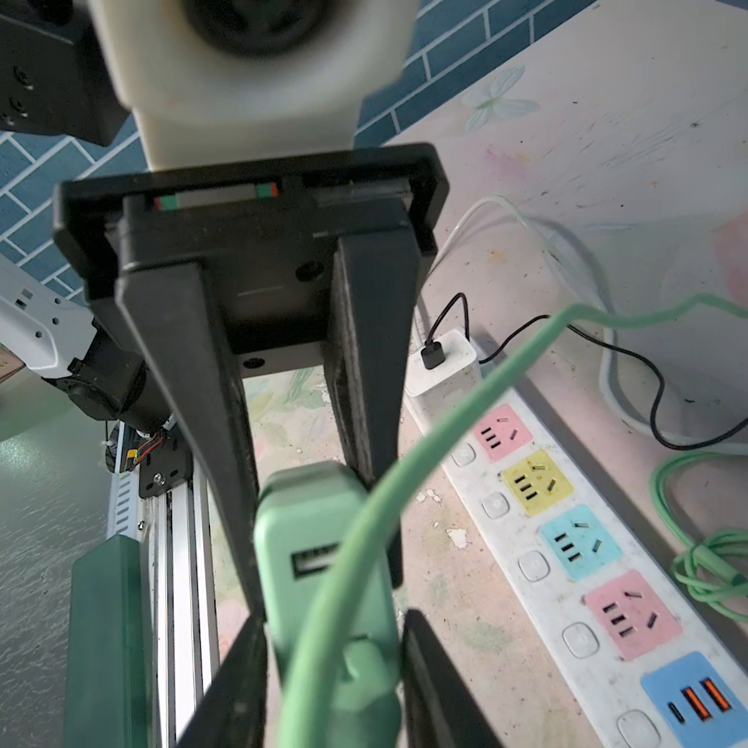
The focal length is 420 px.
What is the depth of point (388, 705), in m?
0.079
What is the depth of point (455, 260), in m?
0.451
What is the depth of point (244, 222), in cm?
9.9
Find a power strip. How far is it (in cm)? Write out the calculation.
Location: (659, 684)
Edge pixels: (549, 651), (657, 565)
Apparent span = √((657 − 549)² + (651 − 565)²) = 138 px
True span ≈ 7.8 cm
Depth = focal length × true span ÷ apparent span = 420 × 7.8 ÷ 138 = 23.7 cm
